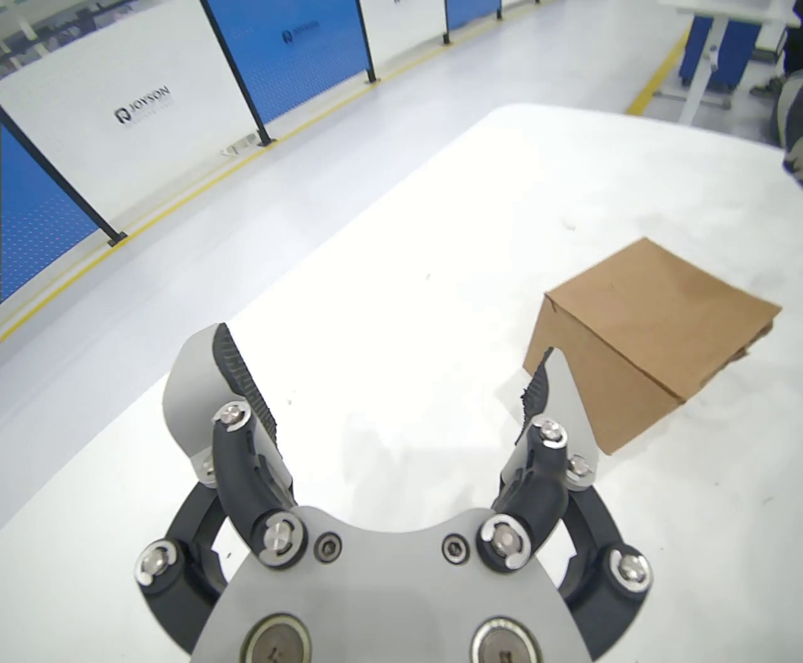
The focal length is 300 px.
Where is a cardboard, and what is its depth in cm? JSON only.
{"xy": [642, 328], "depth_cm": 14.3}
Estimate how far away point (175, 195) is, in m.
2.243
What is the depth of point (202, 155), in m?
2.266
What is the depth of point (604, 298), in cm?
15.8
